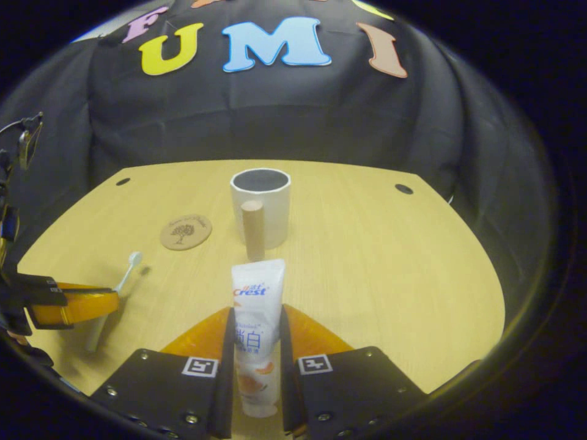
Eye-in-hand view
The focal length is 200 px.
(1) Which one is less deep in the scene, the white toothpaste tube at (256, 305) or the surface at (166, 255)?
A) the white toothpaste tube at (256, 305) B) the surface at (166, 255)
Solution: A)
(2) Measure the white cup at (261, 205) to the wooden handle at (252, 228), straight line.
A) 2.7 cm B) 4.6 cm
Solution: A)
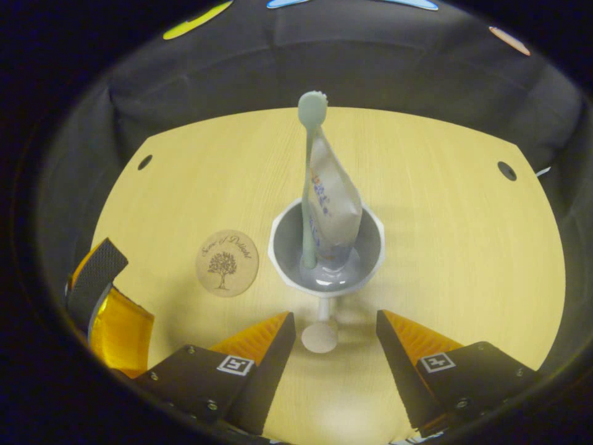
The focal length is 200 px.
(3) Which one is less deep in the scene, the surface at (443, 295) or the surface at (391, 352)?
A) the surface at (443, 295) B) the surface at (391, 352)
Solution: B)
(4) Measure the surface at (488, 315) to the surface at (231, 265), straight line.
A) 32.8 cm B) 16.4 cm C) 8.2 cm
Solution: A)
